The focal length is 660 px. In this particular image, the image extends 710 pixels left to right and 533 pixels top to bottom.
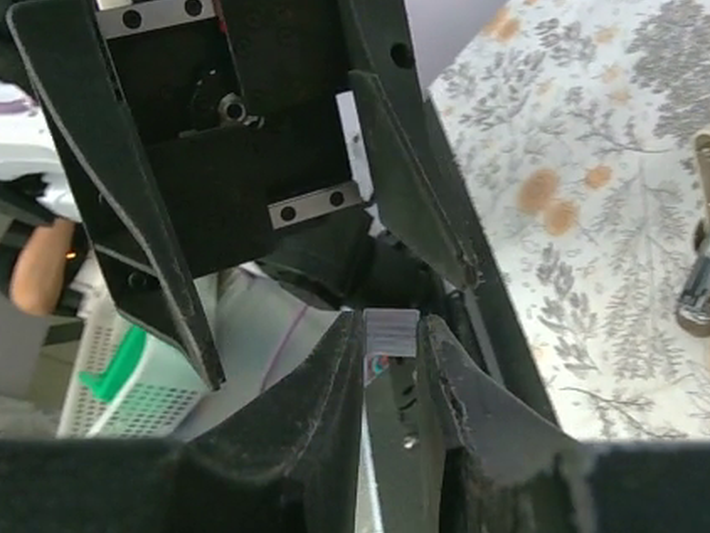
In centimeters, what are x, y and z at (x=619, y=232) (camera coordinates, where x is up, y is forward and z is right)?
(2.2, 41.9, 17.3)

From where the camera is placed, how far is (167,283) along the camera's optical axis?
0.570 feet

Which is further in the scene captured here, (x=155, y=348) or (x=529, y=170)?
(x=155, y=348)

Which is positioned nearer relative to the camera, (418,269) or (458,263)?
(458,263)

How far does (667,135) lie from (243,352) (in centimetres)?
55.0

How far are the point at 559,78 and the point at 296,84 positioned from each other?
1.234 feet

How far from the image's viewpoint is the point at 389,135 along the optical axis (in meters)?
0.207

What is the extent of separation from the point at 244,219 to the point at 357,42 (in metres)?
0.075

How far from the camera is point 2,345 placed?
2.253 metres

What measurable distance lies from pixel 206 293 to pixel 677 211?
687mm

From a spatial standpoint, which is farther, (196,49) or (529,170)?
(529,170)

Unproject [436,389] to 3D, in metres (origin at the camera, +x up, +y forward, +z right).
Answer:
(-0.018, 0.097, 0.012)

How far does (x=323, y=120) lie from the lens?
245 millimetres

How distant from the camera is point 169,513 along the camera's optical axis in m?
0.034

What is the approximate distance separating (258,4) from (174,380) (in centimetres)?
64.6

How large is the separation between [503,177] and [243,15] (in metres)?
0.365

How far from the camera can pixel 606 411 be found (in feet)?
1.223

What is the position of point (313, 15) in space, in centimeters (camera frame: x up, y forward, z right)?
(8.6, 22.3, -1.4)

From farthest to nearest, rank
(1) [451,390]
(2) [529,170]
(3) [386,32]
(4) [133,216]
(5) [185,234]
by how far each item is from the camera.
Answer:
(2) [529,170]
(5) [185,234]
(3) [386,32]
(4) [133,216]
(1) [451,390]

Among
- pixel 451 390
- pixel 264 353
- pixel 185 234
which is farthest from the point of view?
pixel 264 353

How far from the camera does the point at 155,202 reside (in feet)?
0.604

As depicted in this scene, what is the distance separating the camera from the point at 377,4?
0.212 meters

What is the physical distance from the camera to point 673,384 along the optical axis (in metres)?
0.347
